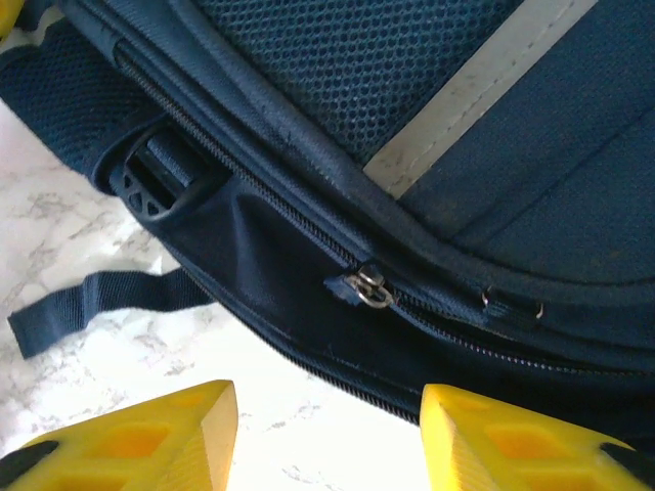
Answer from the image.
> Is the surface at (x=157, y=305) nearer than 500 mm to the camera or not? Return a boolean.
true
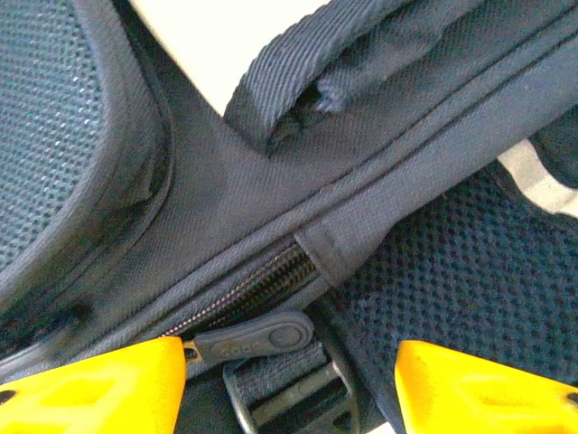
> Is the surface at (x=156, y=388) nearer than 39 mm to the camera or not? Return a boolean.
false
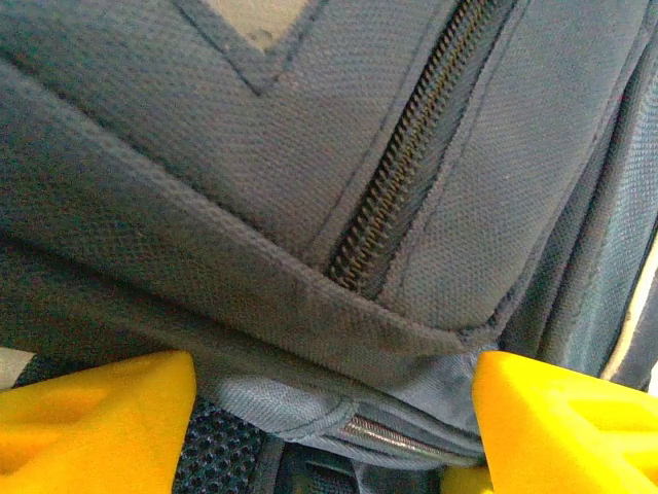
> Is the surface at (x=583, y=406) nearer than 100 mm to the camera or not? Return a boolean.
true
